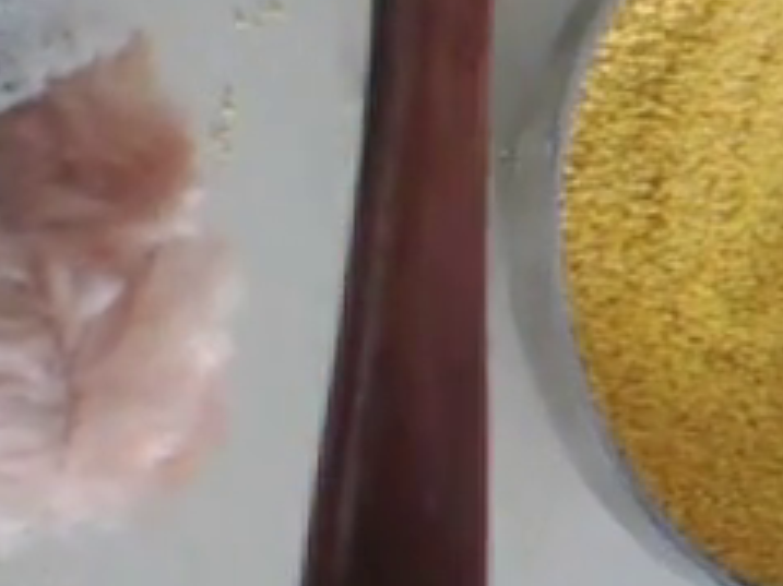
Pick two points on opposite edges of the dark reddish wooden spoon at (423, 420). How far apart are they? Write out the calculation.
Real size ≈ 1.1 cm
Edge pixels: (328, 413), (488, 426)
Apparent size = √((488 − 328)² + (426 − 413)²) = 161 px
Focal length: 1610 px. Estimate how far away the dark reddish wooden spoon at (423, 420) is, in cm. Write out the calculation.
Distance = focal length × real size / apparent size = 1610 × 1.1 / 161 = 11.0 cm
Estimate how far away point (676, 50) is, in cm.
26.5
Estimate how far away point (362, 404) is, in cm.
11.0
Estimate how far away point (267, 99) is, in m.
0.30
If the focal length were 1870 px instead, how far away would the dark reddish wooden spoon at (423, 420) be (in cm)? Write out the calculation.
Distance = focal length × real size / apparent size = 1870 × 1.1 / 161 = 12.8 cm
